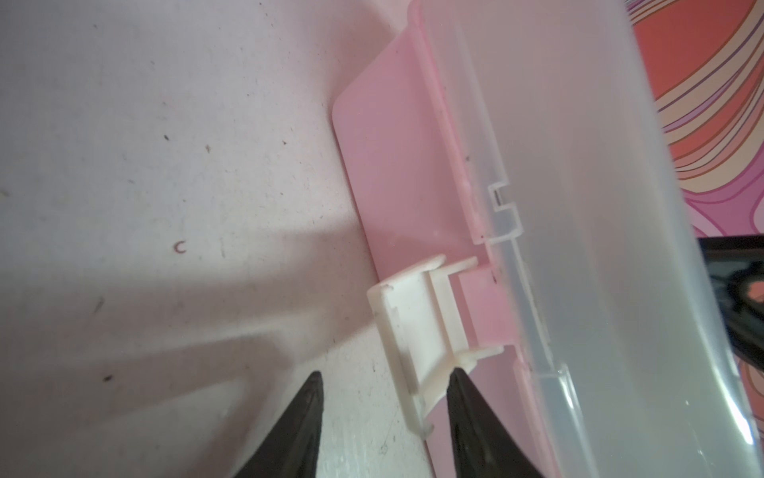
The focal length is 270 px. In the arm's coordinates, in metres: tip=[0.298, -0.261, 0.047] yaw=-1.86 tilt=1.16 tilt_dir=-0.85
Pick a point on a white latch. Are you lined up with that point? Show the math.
White latch: pixel (413, 330)
Going straight down, the gripper lands at: (382, 389)
Error right in the picture ≈ 0.011 m
Error up in the picture ≈ 0.019 m
Picture right, in the arm's axes = (cos(yaw), sin(yaw)) = (cos(-1.86), sin(-1.86)) = (-0.285, -0.958)
Picture up, in the arm's axes = (-sin(yaw), cos(yaw)) = (0.958, -0.285)
Move = error right × picture right + error up × picture up = 0.011 × (-0.285, -0.958) + 0.019 × (0.958, -0.285) = (0.015, -0.016) m
Goal = tip + move = (0.298, -0.261) + (0.015, -0.016) = (0.313, -0.277) m
Length of the move = √(0.015² + (-0.016)²) = 0.022 m
Lined up (within 0.02 m)? 0.022 ≥ 0.02, so no
